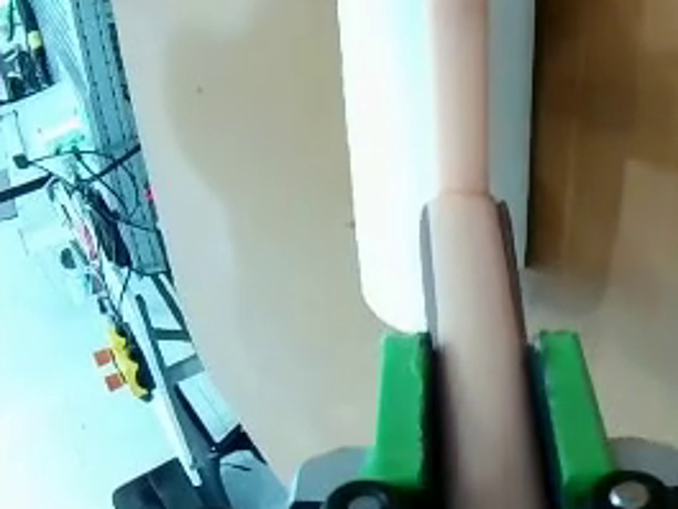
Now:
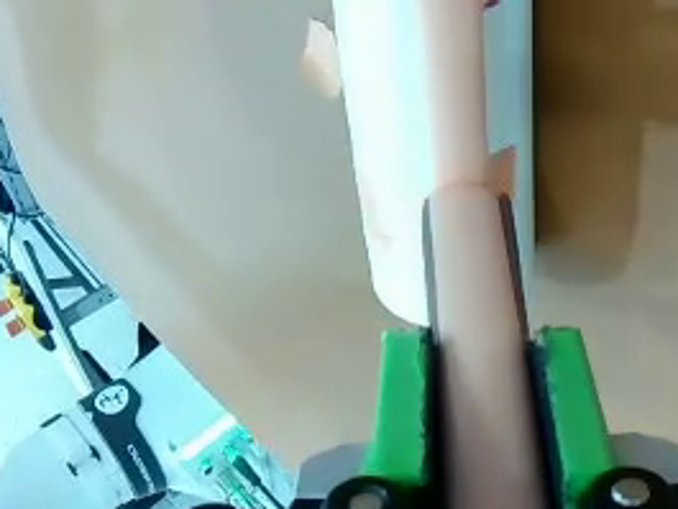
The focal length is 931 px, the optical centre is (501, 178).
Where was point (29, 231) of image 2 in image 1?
[144, 287]
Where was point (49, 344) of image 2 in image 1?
[149, 399]
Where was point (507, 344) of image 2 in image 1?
moved
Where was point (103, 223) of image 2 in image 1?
hidden
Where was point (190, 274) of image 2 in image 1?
out of view
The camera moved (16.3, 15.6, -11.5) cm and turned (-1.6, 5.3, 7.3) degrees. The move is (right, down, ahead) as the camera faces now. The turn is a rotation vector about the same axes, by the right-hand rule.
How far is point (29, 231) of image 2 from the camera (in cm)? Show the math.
Match in image 1: (144, 287)
Lens distortion: too large to triangulate
Depth ≈ 185.1 cm
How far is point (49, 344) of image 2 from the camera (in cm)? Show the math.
Match in image 1: (149, 399)
Lens distortion: too large to triangulate
Depth ≈ 204.4 cm
